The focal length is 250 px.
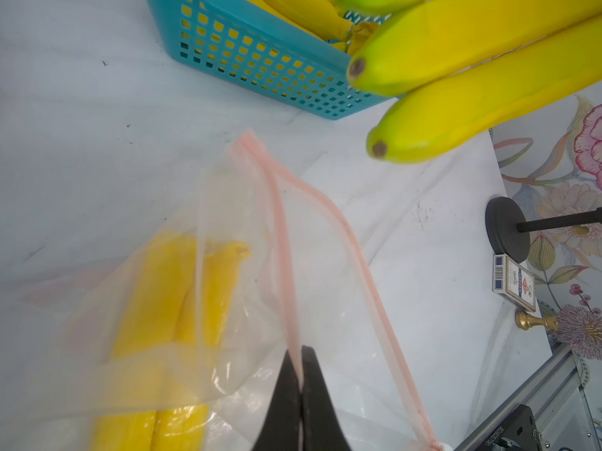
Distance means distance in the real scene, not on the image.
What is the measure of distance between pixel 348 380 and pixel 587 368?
21.52 inches

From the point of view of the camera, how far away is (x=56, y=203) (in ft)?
0.569

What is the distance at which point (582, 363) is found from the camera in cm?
48.6

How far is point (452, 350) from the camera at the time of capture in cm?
33.7

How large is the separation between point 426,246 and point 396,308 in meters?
0.098

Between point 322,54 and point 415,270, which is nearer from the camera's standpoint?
point 322,54

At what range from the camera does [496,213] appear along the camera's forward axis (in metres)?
0.433

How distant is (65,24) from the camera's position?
192 millimetres

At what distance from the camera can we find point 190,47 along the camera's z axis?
201 mm

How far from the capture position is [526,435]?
36.5 centimetres

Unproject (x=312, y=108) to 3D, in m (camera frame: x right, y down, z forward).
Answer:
(0.012, -0.120, 0.274)

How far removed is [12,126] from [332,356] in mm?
303

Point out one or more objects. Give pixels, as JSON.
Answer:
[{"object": "clear zip-top bag", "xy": [333, 312]}]

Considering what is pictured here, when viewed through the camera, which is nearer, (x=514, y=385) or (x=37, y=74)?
(x=37, y=74)

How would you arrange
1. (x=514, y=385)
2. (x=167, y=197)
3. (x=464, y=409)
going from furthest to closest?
(x=514, y=385)
(x=464, y=409)
(x=167, y=197)

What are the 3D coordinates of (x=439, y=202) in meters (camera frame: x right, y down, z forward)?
(0.209, -0.034, 0.381)

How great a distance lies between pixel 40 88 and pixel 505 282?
0.580 m

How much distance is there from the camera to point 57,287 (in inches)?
6.57
